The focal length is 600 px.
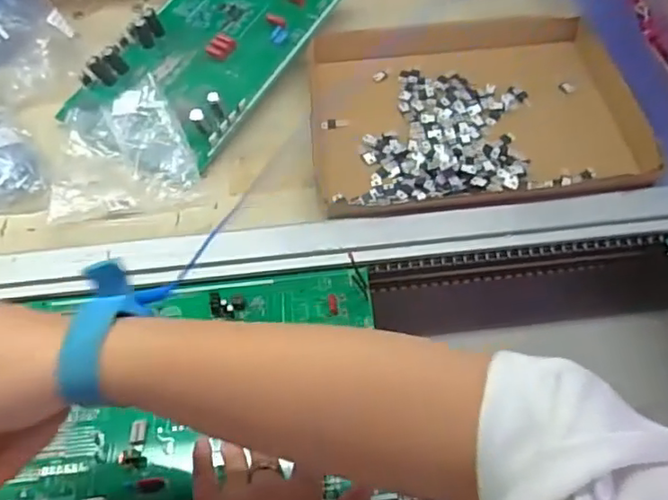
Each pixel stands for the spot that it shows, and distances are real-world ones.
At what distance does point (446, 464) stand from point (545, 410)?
0.054 m

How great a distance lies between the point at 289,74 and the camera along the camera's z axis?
0.630 metres

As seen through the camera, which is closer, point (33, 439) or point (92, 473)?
point (33, 439)

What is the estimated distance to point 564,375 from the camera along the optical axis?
0.261 meters

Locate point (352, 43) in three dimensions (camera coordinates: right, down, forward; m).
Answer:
(0.022, -0.238, 0.670)

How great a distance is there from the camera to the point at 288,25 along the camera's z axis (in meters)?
0.656

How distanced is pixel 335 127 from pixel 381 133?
50mm

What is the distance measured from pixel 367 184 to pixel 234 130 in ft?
0.491

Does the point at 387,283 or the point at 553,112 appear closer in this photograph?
the point at 387,283

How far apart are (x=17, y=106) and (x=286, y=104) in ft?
0.981

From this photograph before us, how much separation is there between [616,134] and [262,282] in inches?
14.74

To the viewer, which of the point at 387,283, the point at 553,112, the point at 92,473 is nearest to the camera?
the point at 92,473

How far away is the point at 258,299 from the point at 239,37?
0.322 m

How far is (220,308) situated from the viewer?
0.486 meters

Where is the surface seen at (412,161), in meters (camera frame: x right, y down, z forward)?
(0.076, -0.087, 0.572)

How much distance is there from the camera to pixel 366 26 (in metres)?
0.683

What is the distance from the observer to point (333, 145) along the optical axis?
1.967 feet

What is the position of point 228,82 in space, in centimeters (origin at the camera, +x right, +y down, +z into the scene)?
(-11.3, -18.2, 63.5)

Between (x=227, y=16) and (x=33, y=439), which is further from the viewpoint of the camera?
(x=227, y=16)

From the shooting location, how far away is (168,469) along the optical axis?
1.380ft

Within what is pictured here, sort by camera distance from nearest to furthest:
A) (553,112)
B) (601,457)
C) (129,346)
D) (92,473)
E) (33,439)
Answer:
(601,457) → (129,346) → (33,439) → (92,473) → (553,112)

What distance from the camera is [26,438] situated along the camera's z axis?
324 mm

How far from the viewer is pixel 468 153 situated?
56.9 centimetres
